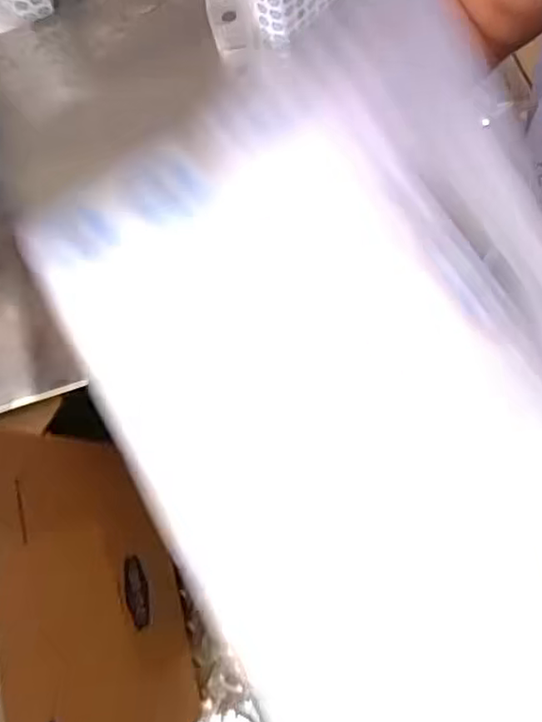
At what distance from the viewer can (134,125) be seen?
1.12 metres

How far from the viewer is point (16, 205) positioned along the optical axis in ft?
2.91

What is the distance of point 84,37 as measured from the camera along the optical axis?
3.045 ft

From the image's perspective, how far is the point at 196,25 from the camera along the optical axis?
0.93m

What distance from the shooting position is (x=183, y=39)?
963mm

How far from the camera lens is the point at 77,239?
129 mm

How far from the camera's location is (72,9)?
2.947 feet

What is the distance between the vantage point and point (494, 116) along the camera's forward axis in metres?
0.72

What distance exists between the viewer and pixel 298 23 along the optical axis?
0.76 meters
